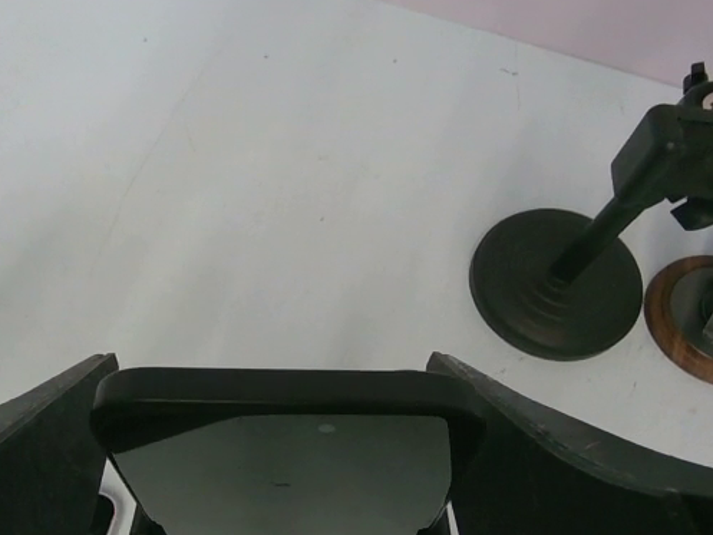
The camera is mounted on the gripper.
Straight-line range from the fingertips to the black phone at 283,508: 0.038 metres.
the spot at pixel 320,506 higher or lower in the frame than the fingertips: Lower.
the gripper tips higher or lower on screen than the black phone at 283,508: Higher.
